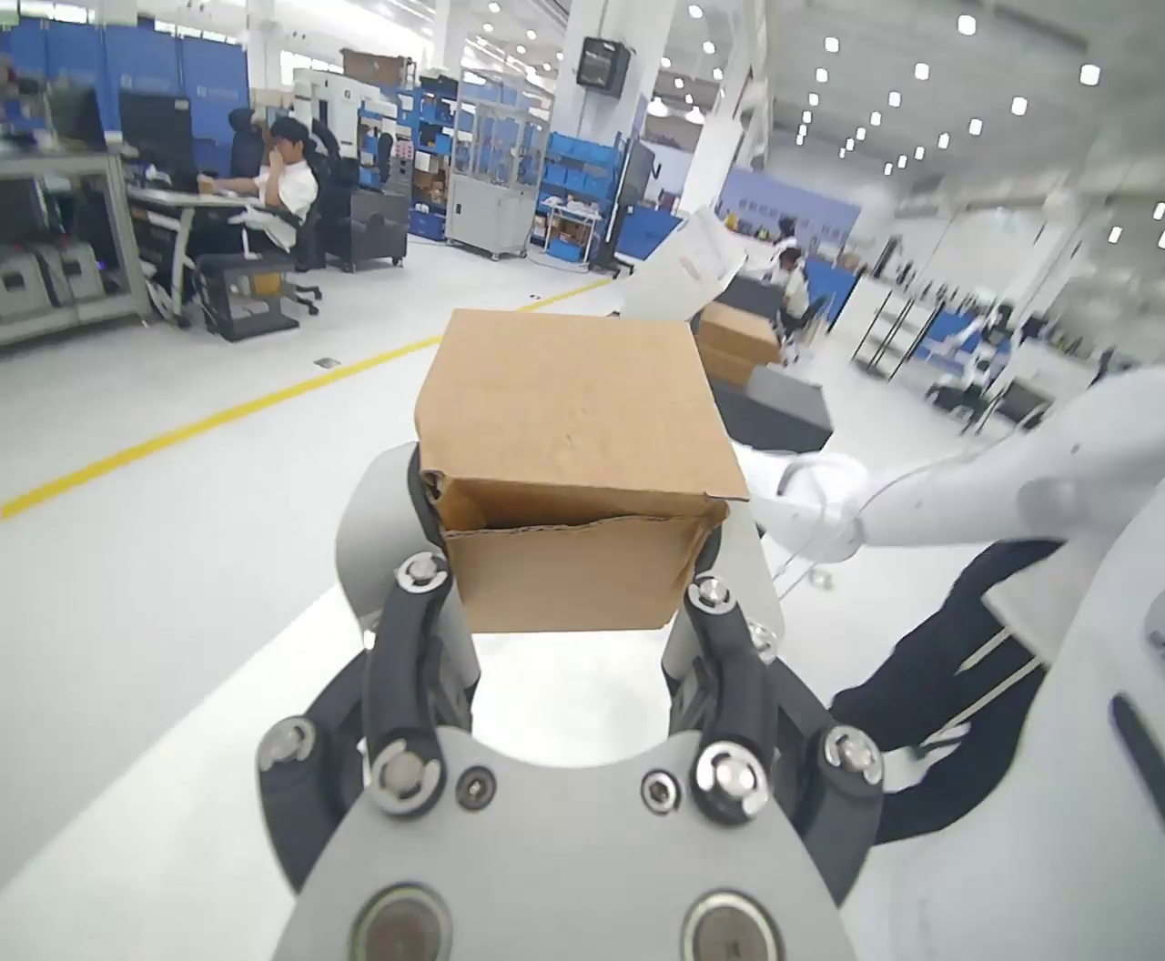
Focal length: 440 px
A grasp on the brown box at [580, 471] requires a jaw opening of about 7.3 centimeters.
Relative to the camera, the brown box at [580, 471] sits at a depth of 9.7 centimeters.
